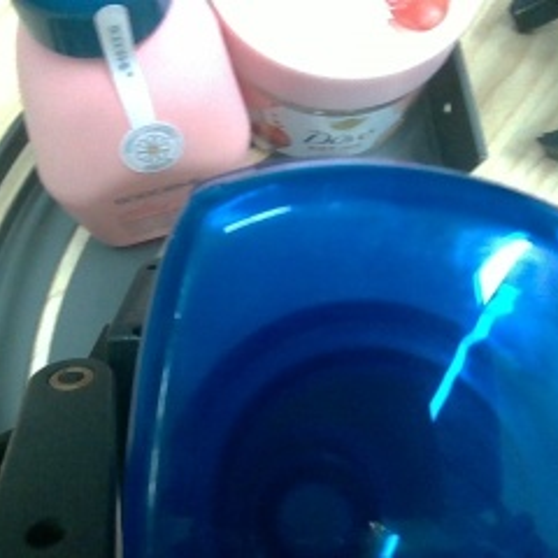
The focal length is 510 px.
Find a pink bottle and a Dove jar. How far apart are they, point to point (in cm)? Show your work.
Pink bottle: pixel (136, 112), depth: about 13.1 cm
Dove jar: pixel (338, 59), depth: about 16.3 cm
Offset in the image plane: about 6.6 cm
Depth offset = 16.3 - 13.1 = 3.2 cm
Distance = sqrt(offset in the image plane^2 + depth offset^2) = sqrt(6.6^2 + 3.2^2) = 7.3 cm
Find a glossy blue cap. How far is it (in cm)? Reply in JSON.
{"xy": [391, 412], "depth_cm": 6.6}
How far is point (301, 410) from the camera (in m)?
0.067
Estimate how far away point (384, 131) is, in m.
0.210
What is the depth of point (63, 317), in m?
0.219
